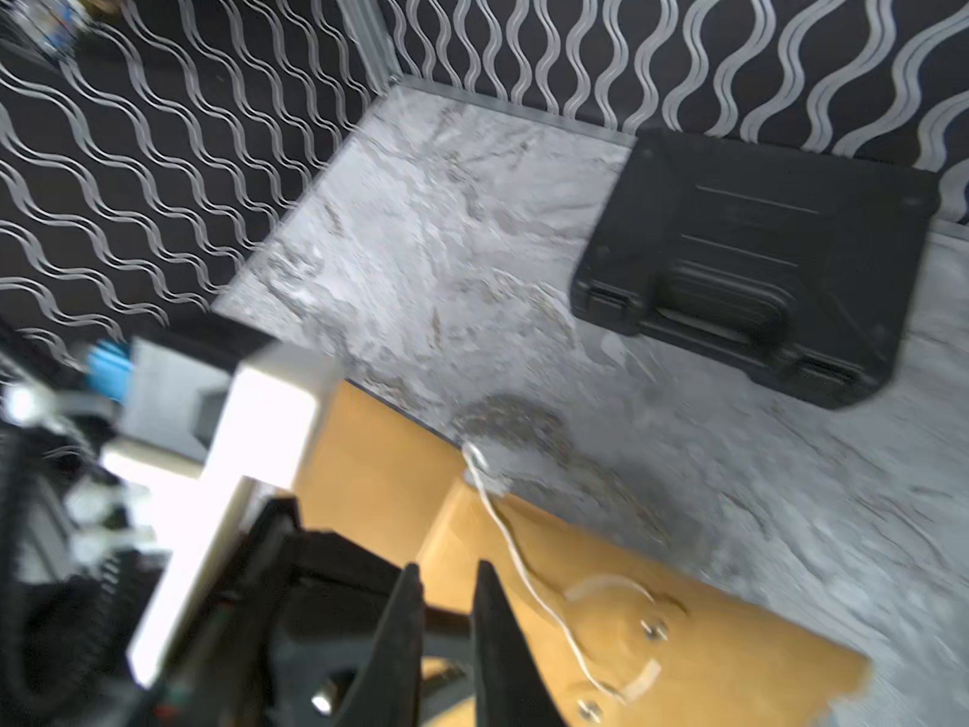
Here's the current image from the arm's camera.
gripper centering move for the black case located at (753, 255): 25 cm right, 1 cm up
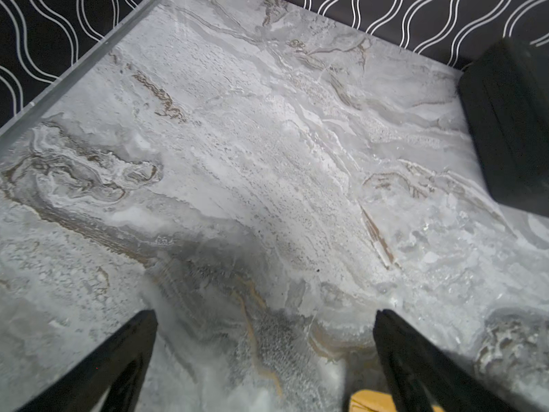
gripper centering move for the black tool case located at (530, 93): 26 cm right, 7 cm up
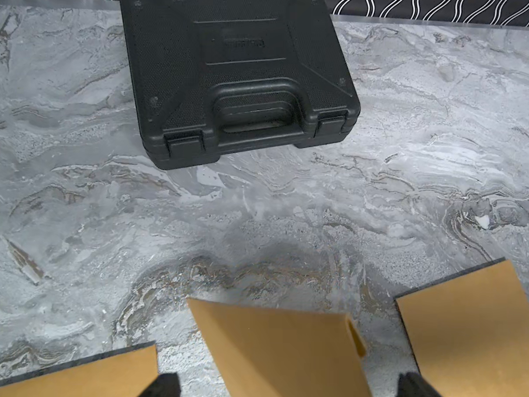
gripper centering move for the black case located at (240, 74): 5 cm left, 8 cm up
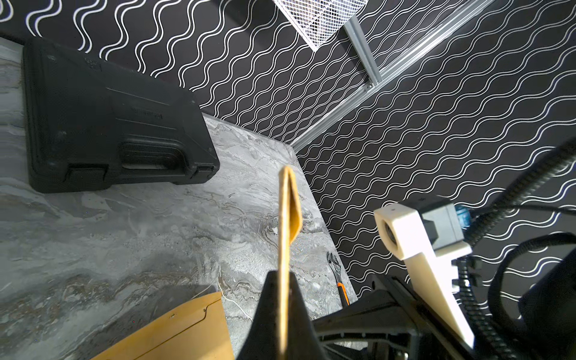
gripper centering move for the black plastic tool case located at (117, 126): 22 cm left, 2 cm up
